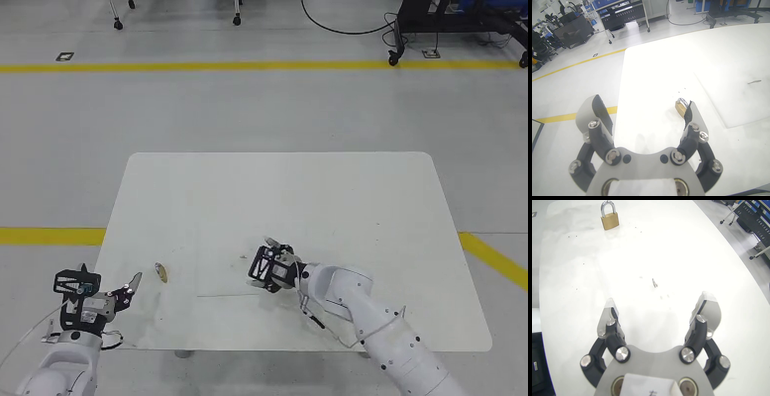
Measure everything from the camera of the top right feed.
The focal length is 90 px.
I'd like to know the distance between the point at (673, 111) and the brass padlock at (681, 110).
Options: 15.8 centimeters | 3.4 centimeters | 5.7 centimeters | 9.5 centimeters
3.4 centimeters
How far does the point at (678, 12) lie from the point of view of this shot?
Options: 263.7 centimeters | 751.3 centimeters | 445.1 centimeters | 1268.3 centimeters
263.7 centimeters
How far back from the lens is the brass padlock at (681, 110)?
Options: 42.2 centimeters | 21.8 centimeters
21.8 centimeters
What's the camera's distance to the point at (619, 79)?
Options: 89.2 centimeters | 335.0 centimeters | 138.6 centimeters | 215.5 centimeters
138.6 centimeters
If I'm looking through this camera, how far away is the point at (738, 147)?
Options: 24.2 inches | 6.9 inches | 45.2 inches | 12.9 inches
6.9 inches
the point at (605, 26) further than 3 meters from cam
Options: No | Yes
No
